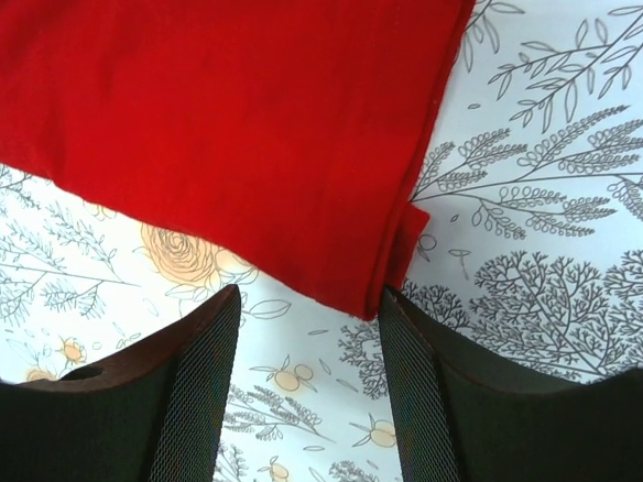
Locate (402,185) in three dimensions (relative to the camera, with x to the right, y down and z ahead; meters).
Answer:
(0.026, -0.018, 0.139)

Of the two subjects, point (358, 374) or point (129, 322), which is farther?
point (129, 322)

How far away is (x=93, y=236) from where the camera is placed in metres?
0.20

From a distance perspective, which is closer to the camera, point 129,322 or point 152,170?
point 152,170

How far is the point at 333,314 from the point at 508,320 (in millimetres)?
63

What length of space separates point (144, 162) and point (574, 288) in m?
0.16

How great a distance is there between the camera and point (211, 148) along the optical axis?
15.6 cm

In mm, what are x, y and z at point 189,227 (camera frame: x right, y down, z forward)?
(-53, -6, 173)

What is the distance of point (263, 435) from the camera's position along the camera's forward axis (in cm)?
21.1

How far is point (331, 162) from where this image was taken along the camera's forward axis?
0.468ft

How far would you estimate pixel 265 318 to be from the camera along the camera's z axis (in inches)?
7.20

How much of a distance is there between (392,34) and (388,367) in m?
0.10

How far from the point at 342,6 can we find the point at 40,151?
0.14 metres

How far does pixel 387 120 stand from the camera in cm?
13.3

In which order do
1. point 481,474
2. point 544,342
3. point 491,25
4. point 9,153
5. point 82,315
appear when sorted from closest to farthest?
point 481,474, point 491,25, point 544,342, point 9,153, point 82,315

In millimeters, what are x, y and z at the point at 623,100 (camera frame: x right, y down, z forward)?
(79, -37, 113)

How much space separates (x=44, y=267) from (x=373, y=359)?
7.00 inches

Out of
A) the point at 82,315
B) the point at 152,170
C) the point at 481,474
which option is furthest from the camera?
the point at 82,315

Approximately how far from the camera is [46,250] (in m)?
0.22

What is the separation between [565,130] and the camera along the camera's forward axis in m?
0.12

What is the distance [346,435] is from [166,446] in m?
0.13

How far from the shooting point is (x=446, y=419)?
0.07 m

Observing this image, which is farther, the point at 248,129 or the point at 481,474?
the point at 248,129
